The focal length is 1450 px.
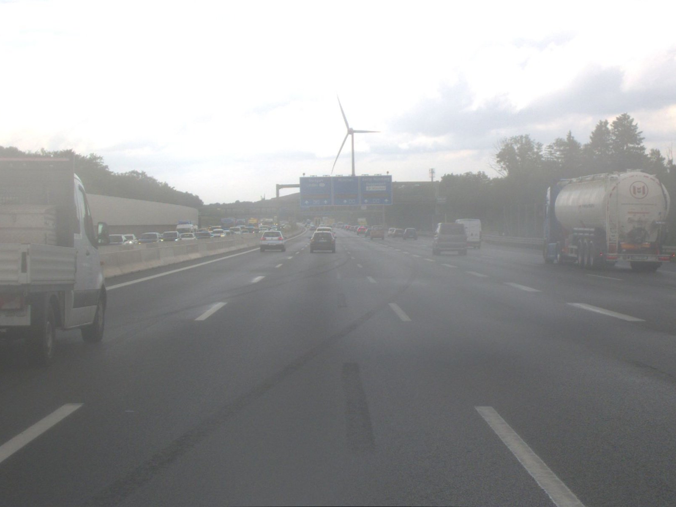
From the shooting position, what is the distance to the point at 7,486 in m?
8.71

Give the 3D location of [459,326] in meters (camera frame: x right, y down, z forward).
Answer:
(1.94, 1.16, 23.12)

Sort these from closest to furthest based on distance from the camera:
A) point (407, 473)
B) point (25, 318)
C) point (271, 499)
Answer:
point (271, 499)
point (407, 473)
point (25, 318)

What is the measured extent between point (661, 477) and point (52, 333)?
27.0ft

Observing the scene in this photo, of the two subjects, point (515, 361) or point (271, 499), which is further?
point (515, 361)

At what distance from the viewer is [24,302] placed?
546 inches

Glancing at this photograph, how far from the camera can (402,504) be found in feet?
26.9

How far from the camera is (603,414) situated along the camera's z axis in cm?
1217

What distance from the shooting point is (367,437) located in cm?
1071

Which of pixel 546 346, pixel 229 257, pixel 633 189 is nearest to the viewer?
pixel 546 346

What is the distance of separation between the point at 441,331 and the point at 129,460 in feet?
41.0

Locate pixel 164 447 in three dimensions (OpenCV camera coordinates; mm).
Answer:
(-1211, 1341, 10090)

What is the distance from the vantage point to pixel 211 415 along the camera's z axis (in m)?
11.8

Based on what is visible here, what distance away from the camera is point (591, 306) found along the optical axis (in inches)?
1157

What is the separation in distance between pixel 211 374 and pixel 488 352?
4331 mm

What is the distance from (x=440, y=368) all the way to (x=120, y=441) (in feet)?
20.2

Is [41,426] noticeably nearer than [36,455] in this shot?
No

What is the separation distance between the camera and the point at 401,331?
22015mm

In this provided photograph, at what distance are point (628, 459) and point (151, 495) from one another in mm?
3331

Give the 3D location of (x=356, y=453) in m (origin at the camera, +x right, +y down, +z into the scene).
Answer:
(0.13, 1.39, 10.07)

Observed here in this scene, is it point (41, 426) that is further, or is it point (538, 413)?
point (538, 413)

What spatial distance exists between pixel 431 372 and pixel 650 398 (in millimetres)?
3103

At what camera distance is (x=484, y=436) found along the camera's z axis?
10882mm
